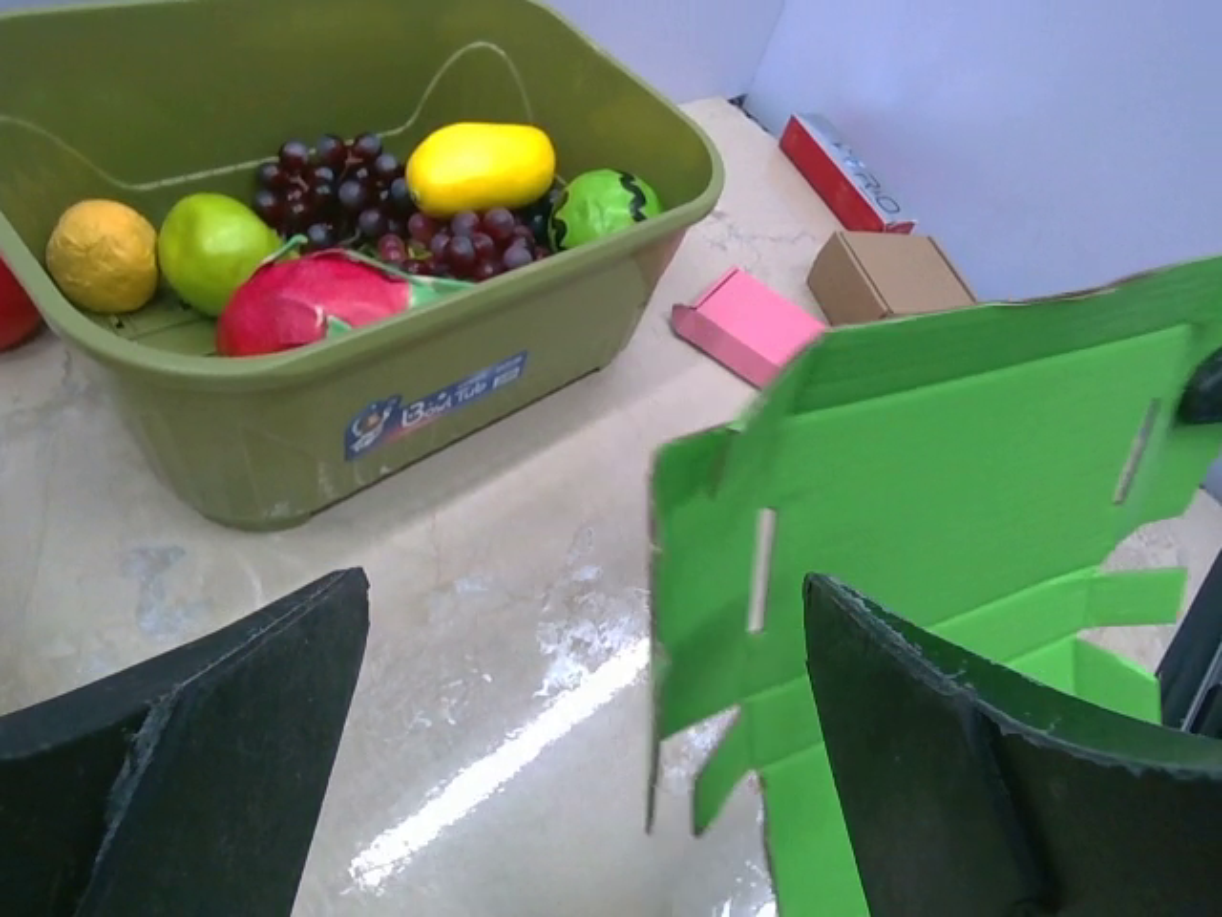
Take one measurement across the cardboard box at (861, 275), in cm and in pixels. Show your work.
True size ≈ 12.9 cm
Edge pixels: (808, 284), (949, 262)
Size in the image = √((949 − 808)² + (284 − 262)²) = 143 px
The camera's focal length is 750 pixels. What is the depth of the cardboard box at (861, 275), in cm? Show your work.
Distance = focal length × true size ÷ size in the image = 750 × 12.9 ÷ 143 = 67.7 cm
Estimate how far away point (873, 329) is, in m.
0.14
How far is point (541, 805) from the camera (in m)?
0.38
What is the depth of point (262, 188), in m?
0.51
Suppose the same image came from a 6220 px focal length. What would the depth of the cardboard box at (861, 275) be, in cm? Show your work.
Distance = focal length × true size ÷ size in the image = 6220 × 12.9 ÷ 143 = 561.1 cm
